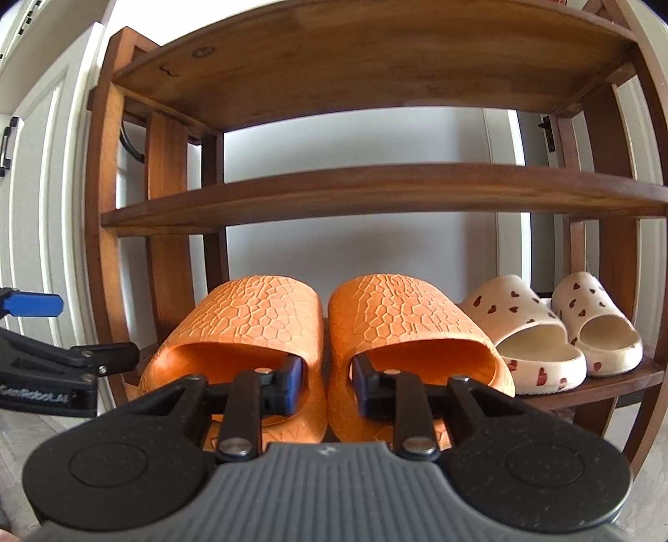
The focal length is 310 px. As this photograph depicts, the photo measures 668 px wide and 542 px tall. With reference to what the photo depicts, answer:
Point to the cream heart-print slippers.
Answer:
(539, 329)

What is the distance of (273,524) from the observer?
36 millimetres

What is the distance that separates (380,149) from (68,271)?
658mm

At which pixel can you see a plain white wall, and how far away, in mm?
(355, 138), 634 mm

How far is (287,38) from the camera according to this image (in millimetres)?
276

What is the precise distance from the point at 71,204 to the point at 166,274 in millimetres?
217

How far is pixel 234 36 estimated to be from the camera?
0.259m

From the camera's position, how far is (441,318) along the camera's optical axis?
12.3 centimetres

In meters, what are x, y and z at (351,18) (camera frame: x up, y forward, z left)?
(0.275, 0.239, -0.021)

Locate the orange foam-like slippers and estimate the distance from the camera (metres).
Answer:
(401, 317), 0.123 metres

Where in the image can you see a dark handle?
[5, 146]

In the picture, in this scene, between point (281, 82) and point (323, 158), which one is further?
point (323, 158)

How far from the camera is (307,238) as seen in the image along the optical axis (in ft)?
2.228

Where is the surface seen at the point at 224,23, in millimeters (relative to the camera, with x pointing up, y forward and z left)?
(282, 238, 118)

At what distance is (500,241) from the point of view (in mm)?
634

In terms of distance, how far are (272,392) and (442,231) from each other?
627 mm

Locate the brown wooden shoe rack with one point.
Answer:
[376, 196]

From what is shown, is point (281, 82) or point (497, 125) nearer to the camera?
point (281, 82)

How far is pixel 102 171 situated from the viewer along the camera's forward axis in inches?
12.48

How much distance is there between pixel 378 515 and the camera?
0.039m

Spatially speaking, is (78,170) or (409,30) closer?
(409,30)
